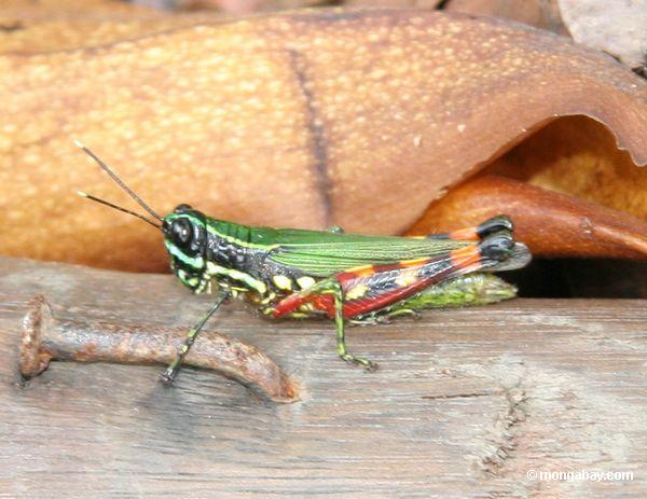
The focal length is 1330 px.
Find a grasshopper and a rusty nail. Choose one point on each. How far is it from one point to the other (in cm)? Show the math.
Grasshopper: pixel (329, 269), depth ≈ 13.1 cm
Rusty nail: pixel (145, 350), depth ≈ 11.4 cm
Difference across the image ≈ 1.7 cm
Depth difference = 13.1 − 11.4 = 1.7 cm
Straight-line distance = √(difference across the image² + depth difference²) = √(1.7² + 1.7²) = 2.4 cm
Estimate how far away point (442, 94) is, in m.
0.140
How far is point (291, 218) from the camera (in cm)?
14.2
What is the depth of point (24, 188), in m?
0.143
